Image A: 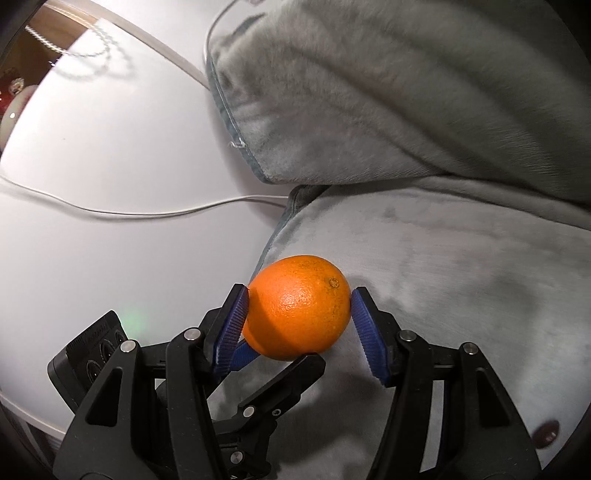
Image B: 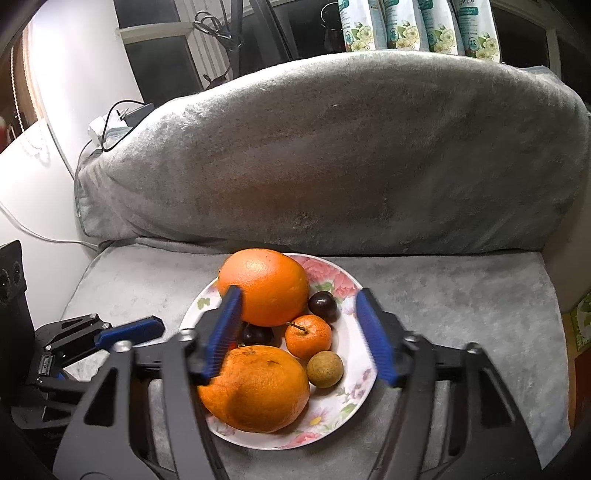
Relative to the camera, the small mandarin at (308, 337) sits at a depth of 15.5 centimeters.
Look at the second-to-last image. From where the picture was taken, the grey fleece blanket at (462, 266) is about 13.3 centimeters away.
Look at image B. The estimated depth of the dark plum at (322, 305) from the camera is 17.4 centimeters.
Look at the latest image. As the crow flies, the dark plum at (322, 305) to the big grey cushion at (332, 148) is 12.4 centimeters.
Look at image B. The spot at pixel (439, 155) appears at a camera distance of 14.4 centimeters.
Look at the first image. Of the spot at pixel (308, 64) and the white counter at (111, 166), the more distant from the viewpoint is the white counter at (111, 166).
